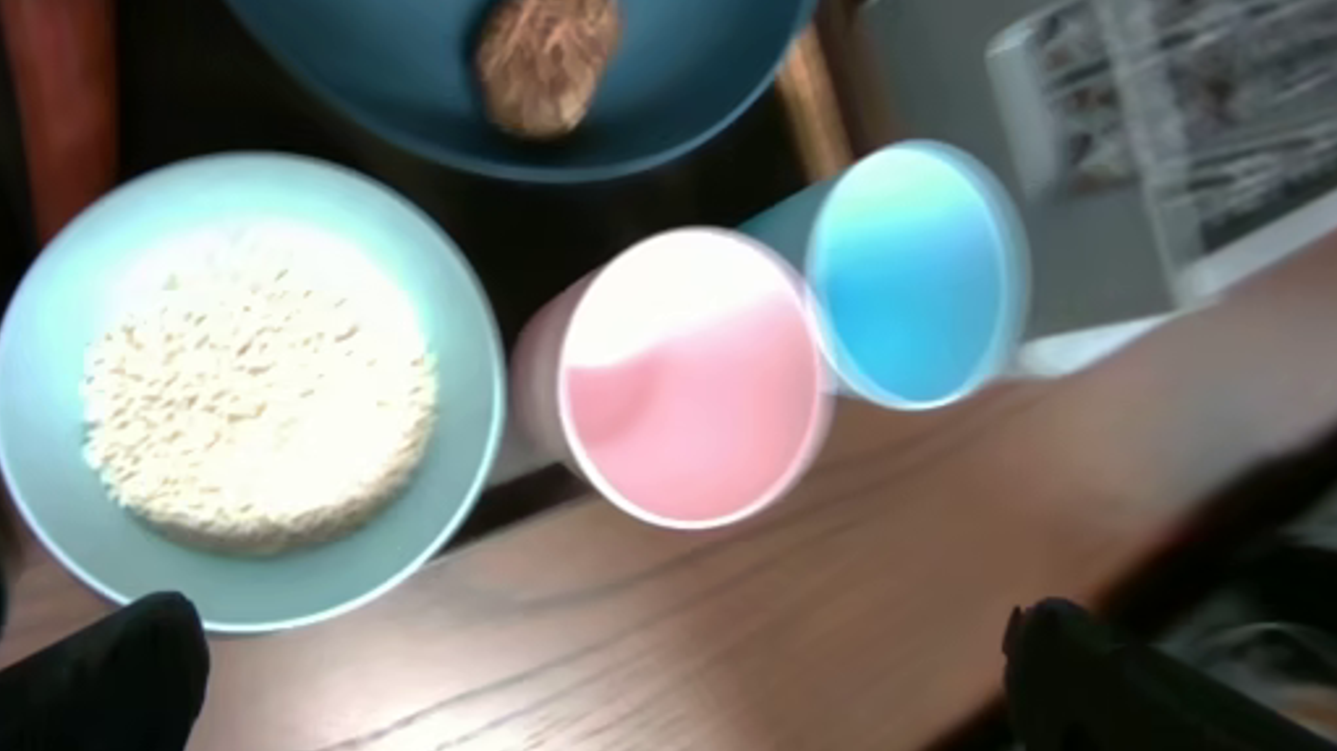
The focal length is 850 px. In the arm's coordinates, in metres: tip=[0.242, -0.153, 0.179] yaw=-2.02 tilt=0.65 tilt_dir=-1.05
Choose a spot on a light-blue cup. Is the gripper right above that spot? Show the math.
Light-blue cup: pixel (901, 236)
Spot straight below the gripper: (384, 489)
Gap right in the picture ≈ 0.173 m
Gap up in the picture ≈ 0.084 m
Picture right, in the arm's axes = (cos(yaw), sin(yaw)) = (cos(-2.02), sin(-2.02)) = (-0.434, -0.901)
Picture up, in the arm's axes = (-sin(yaw), cos(yaw)) = (0.901, -0.434)
Move = gap right · picture right + gap up · picture up = 0.173 · (-0.434, -0.901) + 0.084 · (0.901, -0.434) = (0.001, -0.192) m
Goal = tip + move = (0.242, -0.153) + (0.001, -0.192) = (0.243, -0.345) m
Length of the move = √(0.001² + (-0.192)²) = 0.192 m
Lined up (within 0.02 m)? 0.192 ≥ 0.02, so no
